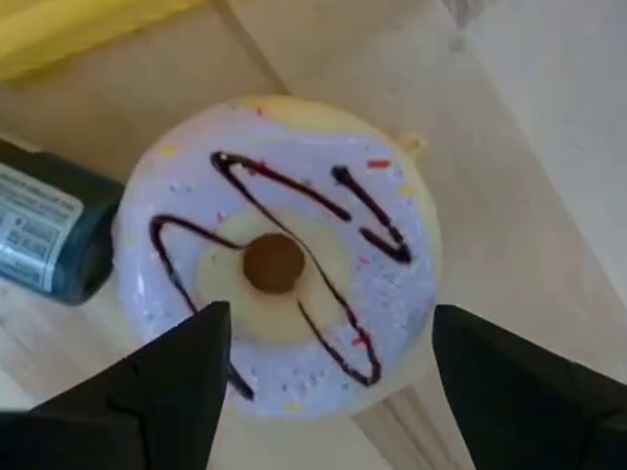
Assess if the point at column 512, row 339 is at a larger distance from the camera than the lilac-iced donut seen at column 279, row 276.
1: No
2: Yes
1
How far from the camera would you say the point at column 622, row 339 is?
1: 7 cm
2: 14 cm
2
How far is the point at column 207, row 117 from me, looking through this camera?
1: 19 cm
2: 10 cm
2
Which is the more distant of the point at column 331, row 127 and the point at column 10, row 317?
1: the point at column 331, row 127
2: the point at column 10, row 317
2
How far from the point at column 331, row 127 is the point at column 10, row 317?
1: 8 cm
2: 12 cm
2
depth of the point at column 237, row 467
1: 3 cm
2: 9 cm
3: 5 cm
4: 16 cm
4
